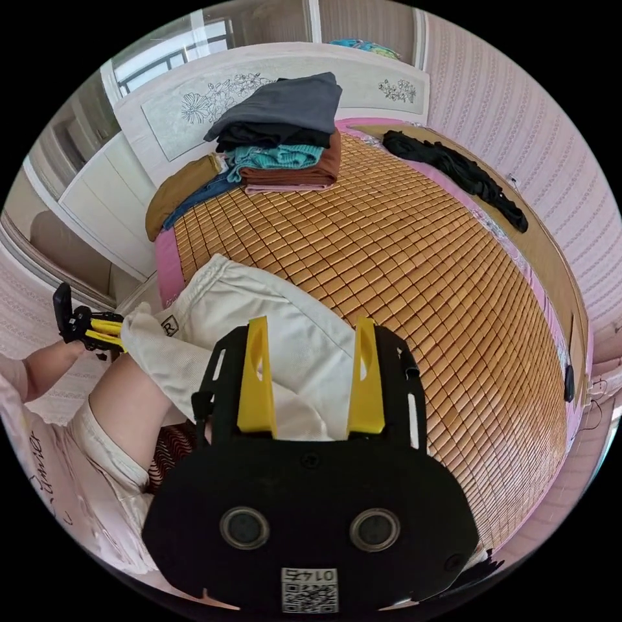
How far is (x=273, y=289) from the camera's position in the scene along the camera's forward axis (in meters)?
0.31

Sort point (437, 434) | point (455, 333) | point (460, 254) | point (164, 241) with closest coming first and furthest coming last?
point (437, 434) < point (455, 333) < point (460, 254) < point (164, 241)

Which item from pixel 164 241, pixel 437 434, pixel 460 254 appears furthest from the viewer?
pixel 164 241

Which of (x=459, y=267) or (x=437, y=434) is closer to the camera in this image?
(x=437, y=434)

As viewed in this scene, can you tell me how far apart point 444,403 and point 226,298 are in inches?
17.41

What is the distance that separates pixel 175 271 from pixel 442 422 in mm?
659

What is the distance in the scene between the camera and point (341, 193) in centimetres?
41.2

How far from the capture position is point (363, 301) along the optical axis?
12.36 inches

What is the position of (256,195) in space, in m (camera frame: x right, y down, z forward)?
(-0.155, -0.340, 0.429)

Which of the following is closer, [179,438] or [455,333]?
[455,333]

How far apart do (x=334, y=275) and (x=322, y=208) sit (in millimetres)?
194

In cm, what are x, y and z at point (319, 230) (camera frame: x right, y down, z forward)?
(1.8, -19.0, 37.2)

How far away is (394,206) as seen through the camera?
0.40m

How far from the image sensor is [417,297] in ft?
1.03

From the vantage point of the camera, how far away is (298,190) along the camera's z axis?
0.42 meters

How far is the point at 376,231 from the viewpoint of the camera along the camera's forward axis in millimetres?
364

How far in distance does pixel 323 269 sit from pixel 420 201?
388 mm

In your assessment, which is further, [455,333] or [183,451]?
[183,451]

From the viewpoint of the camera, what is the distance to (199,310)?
310 millimetres

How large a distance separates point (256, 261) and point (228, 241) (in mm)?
103

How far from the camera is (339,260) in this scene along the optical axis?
342 millimetres

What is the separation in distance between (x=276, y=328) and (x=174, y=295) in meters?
0.27

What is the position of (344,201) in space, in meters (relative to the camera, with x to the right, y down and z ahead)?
(0.083, -0.291, 0.399)
